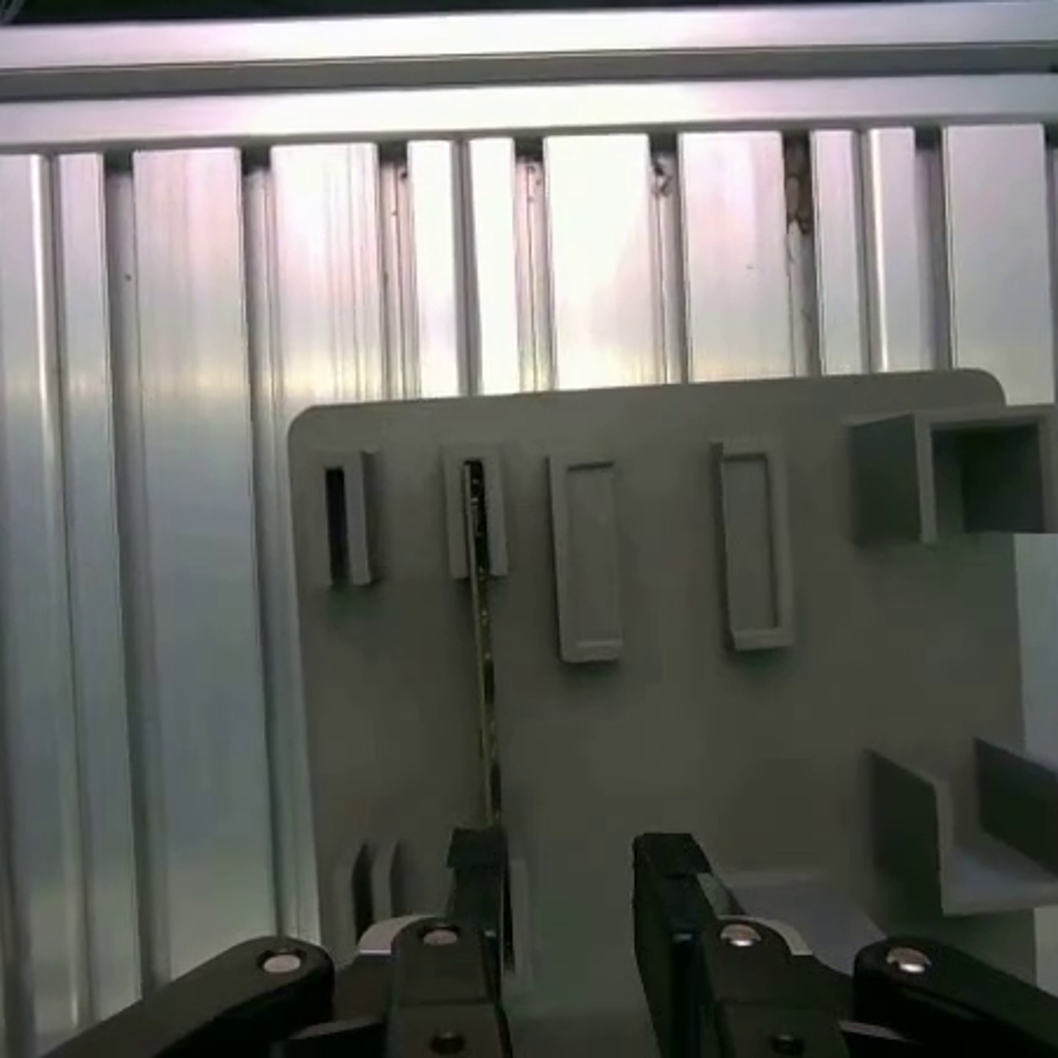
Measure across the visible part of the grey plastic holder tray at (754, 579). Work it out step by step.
Real span ≈ 20.4 cm
Opposite edges: (310, 741), (1018, 694)
Span in the image = √((1018 − 310)² + (741 − 694)²) = 710 px
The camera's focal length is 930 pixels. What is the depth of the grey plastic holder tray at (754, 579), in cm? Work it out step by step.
Depth = focal length × real span / span in the image = 930 × 20.4 / 710 = 26.7 cm
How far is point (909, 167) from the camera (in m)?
0.27
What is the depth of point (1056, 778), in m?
0.23
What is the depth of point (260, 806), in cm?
26.8
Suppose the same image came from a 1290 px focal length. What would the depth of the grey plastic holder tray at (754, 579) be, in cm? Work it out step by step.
Depth = focal length × real span / span in the image = 1290 × 20.4 / 710 = 37.1 cm
